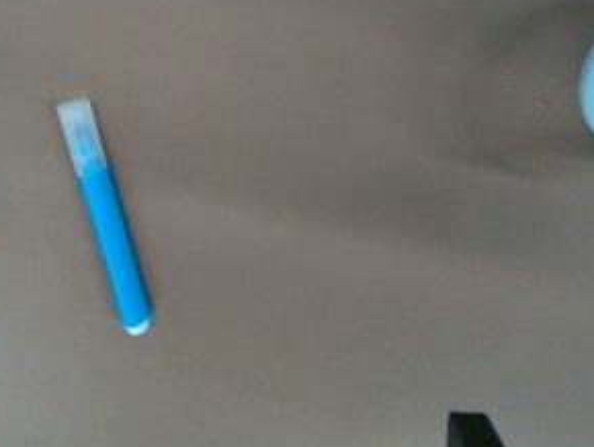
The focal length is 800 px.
Figure out whether the spot at column 183, row 353 or the spot at column 89, row 144 is nearer the camera.
A. the spot at column 183, row 353
B. the spot at column 89, row 144
Answer: B.
Figure out whether the spot at column 156, row 177 or the spot at column 330, row 374 is nearer the camera.
A. the spot at column 330, row 374
B. the spot at column 156, row 177
Answer: B.
Figure out whether the spot at column 412, row 411 or the spot at column 207, row 201 is nearer the camera.
A. the spot at column 412, row 411
B. the spot at column 207, row 201
Answer: B.
